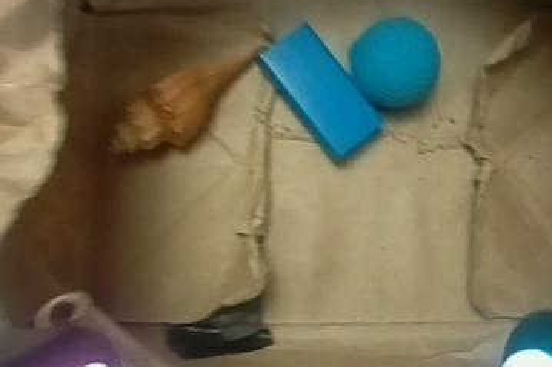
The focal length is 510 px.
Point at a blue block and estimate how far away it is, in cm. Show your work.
Location: (300, 66)
Edge pixels: (280, 39), (361, 144)
Apparent size = √((361 - 280)² + (144 - 39)²) = 133 px
Actual size ≈ 6.1 cm
Depth = focal length · actual size / apparent size = 510 · 6.1 / 133 = 23.4 cm
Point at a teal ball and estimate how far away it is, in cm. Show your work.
Location: (397, 56)
Edge pixels: (349, 62), (438, 62)
Apparent size = 438 - 349 = 89 px
Actual size ≈ 3.9 cm
Depth = focal length · actual size / apparent size = 510 · 3.9 / 89 = 22.3 cm
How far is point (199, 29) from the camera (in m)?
0.251
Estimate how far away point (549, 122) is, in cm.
24.4
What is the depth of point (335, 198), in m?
0.246
